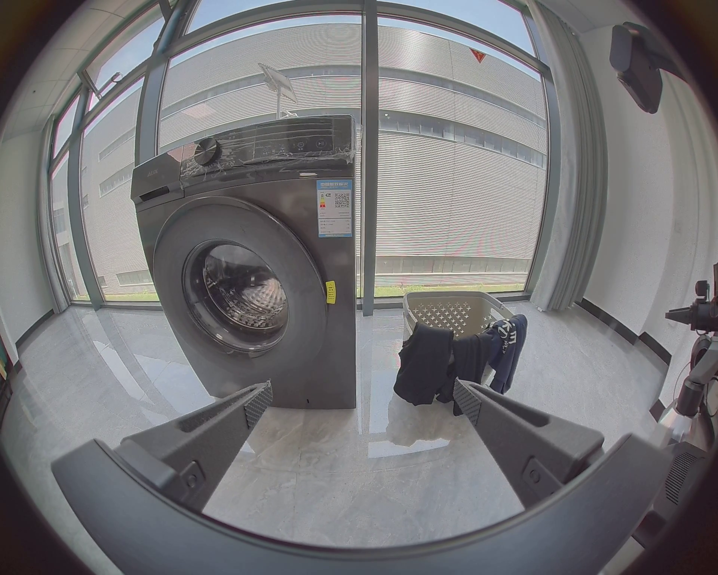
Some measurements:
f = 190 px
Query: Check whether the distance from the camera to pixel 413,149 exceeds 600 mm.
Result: yes
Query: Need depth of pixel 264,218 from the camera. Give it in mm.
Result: about 315 mm
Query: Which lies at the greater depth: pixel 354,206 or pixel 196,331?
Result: pixel 196,331
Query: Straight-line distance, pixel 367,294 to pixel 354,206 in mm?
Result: about 825 mm
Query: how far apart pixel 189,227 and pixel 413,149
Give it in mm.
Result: about 1162 mm
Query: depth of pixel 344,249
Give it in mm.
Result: about 387 mm
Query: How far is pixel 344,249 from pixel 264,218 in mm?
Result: about 162 mm
